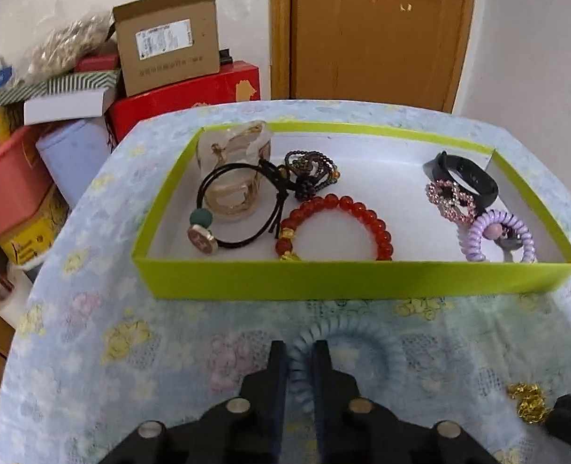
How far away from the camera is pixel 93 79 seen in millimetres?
471

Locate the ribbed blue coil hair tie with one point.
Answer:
(351, 335)

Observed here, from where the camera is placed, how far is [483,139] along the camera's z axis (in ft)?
1.066

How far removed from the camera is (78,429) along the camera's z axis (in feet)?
0.288

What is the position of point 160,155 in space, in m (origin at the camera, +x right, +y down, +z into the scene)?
(-0.127, -0.081, 0.270)

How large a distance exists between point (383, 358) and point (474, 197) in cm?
15.2

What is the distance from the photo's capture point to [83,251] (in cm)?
17.5

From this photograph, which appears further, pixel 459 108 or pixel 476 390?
pixel 459 108

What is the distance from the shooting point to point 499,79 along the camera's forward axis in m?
0.911

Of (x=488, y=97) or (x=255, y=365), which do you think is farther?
(x=488, y=97)

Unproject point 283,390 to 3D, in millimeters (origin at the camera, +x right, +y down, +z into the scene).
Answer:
(-1, 52, 86)

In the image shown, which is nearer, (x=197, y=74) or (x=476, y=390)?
(x=476, y=390)

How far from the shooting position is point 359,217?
18.3cm

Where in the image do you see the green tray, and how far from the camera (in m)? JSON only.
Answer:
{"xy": [349, 281], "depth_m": 0.129}

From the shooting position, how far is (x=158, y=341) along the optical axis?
4.99 inches

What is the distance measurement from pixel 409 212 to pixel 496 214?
65 millimetres

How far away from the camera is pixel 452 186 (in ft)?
0.636

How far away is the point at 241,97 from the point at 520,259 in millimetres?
738

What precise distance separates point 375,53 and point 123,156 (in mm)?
963
